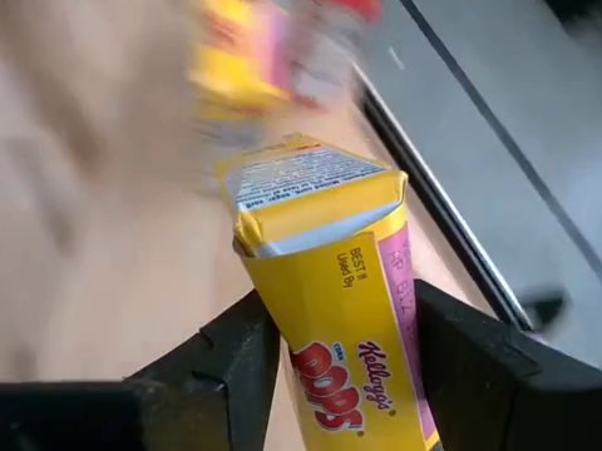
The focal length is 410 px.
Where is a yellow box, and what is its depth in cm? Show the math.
Position in the image: (315, 196)
Edge pixels: (274, 318), (412, 277)
Apparent size = √((412 − 274)² + (318 − 277)²) = 144 px
Physical size ≈ 2.9 cm
Distance from the camera = focal length × physical size ÷ apparent size = 410 × 2.9 ÷ 144 = 8.3 cm
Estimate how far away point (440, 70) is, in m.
1.899
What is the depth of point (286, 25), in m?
0.274
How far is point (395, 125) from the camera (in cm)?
56.5
